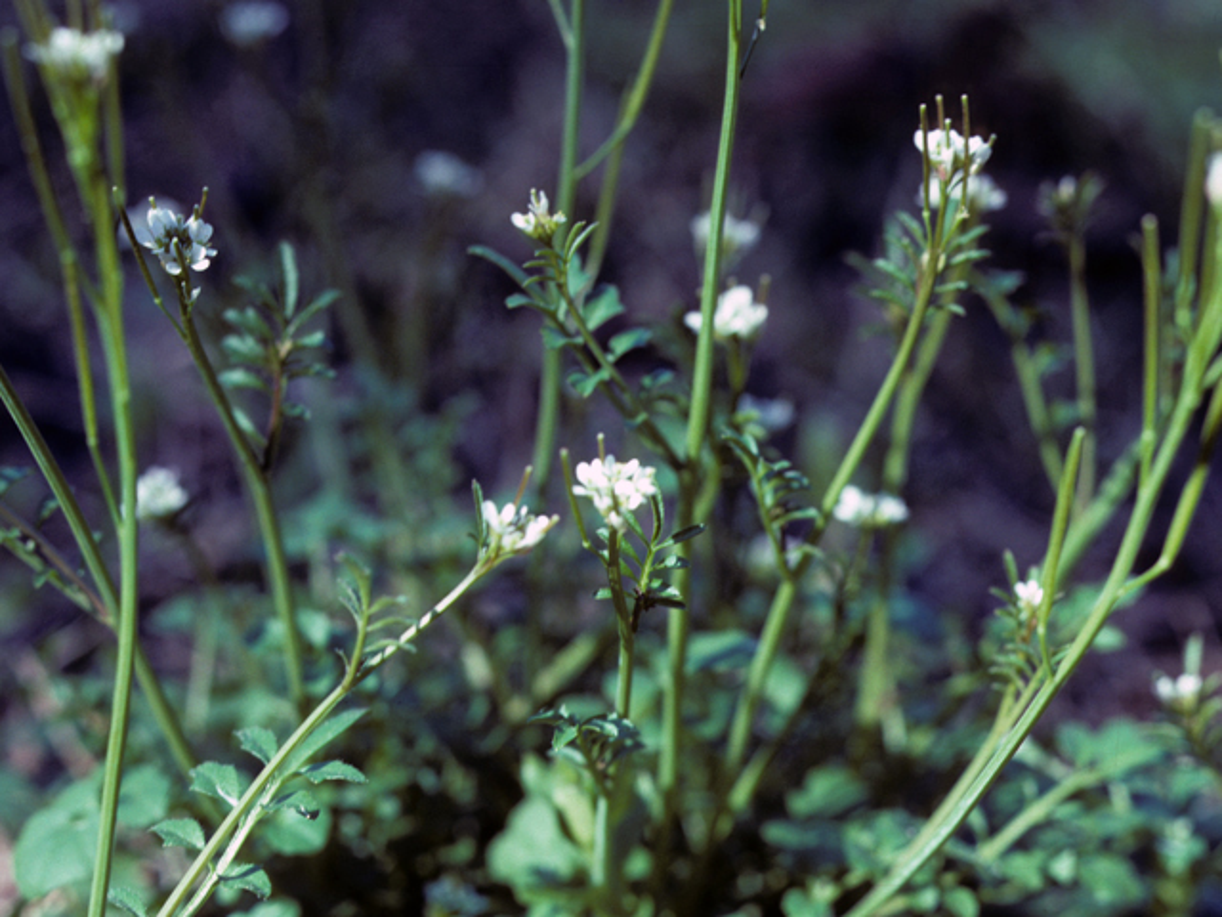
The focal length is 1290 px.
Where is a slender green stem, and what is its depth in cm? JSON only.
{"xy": [260, 507], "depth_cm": 15.8}
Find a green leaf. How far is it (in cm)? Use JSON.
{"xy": [56, 849], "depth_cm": 15.7}
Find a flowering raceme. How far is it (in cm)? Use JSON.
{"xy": [79, 52], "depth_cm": 11.3}
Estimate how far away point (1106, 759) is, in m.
0.19
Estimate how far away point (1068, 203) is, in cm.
17.6
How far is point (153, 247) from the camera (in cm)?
12.8
